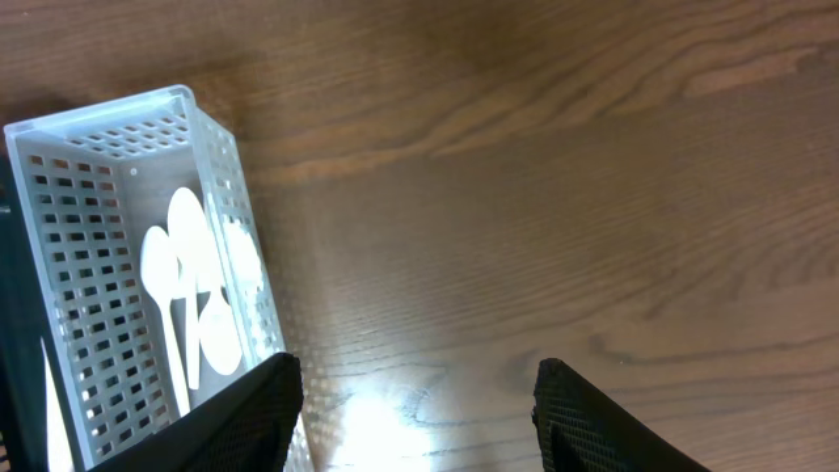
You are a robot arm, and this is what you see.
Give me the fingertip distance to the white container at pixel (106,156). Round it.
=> Looks like 36 centimeters.
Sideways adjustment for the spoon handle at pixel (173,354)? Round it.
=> Approximately 21 centimeters to the left.
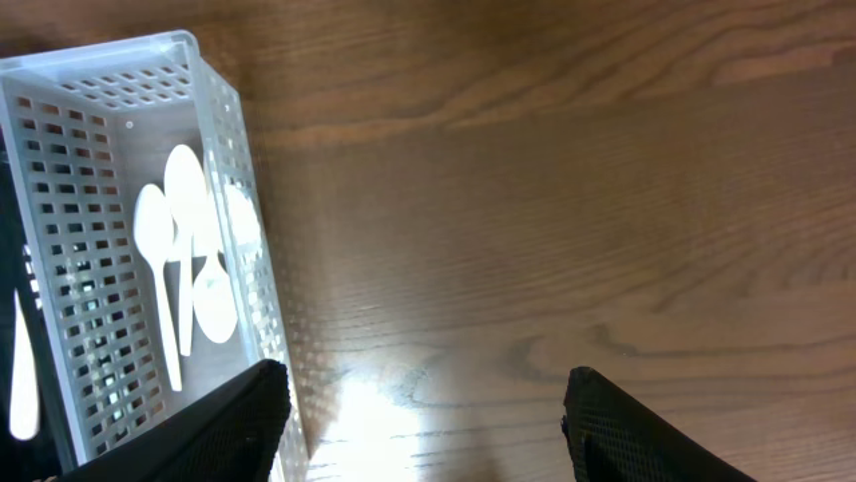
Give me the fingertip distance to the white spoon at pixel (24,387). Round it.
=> Looks like 41 centimeters.
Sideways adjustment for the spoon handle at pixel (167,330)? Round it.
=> Approximately 21 centimeters to the left.
